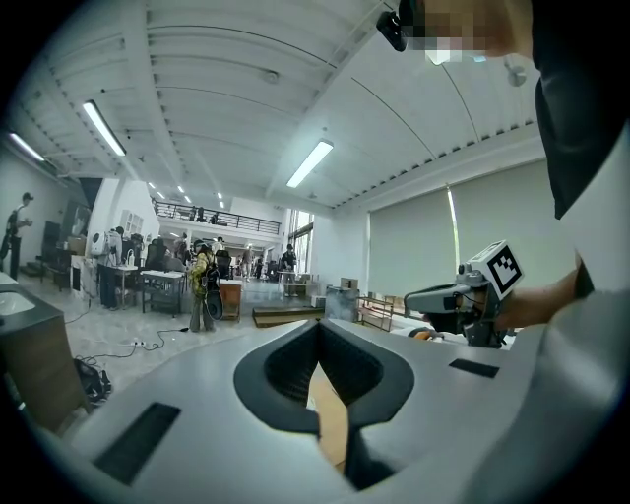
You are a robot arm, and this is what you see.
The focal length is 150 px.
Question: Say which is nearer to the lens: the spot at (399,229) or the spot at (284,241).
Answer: That's the spot at (399,229).

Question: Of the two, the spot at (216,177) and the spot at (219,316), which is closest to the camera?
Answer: That's the spot at (219,316).

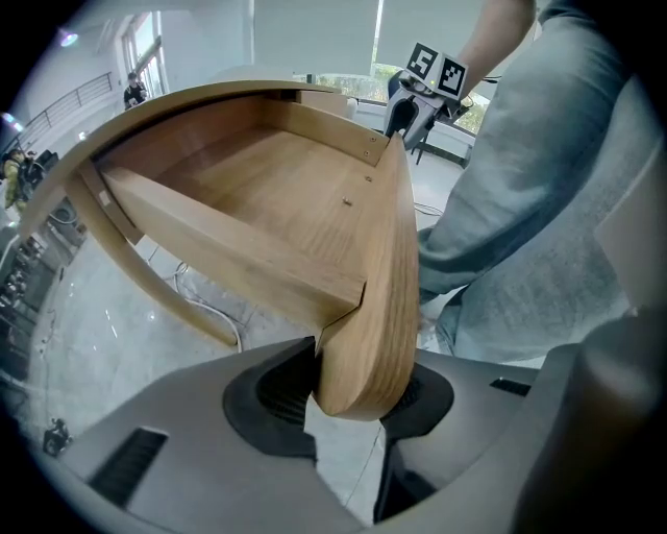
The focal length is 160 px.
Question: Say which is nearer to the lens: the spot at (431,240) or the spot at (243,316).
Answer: That's the spot at (431,240).

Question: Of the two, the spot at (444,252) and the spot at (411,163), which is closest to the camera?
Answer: That's the spot at (444,252).

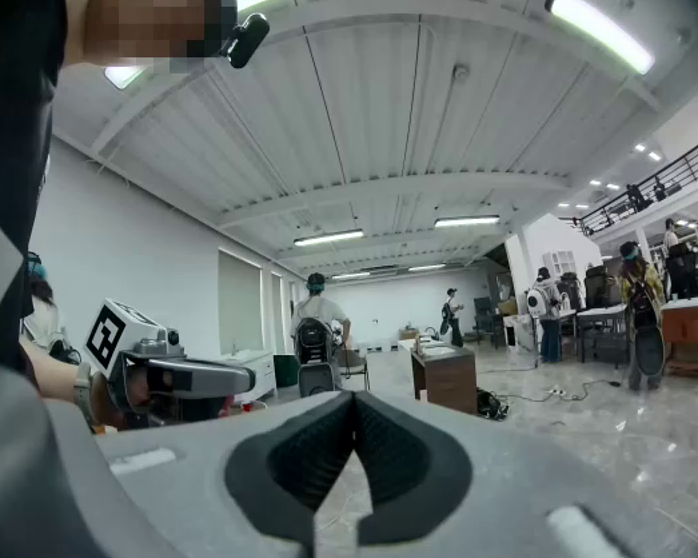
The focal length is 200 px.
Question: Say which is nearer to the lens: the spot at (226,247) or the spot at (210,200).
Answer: That's the spot at (210,200).

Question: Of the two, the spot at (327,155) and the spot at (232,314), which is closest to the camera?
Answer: That's the spot at (327,155).

